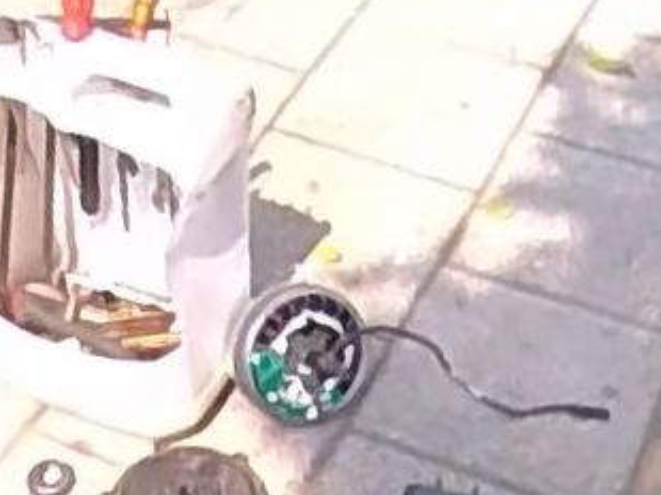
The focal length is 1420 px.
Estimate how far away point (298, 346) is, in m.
1.21
